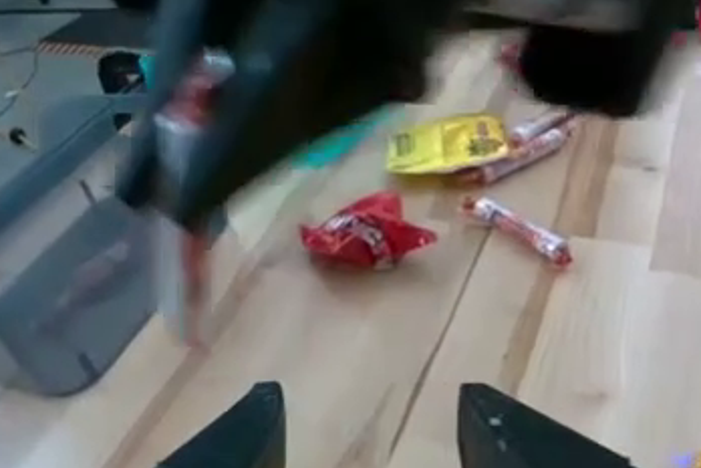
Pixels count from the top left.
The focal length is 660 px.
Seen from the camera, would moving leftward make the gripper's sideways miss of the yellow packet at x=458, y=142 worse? yes
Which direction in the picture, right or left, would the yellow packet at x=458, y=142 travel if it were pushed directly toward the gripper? left
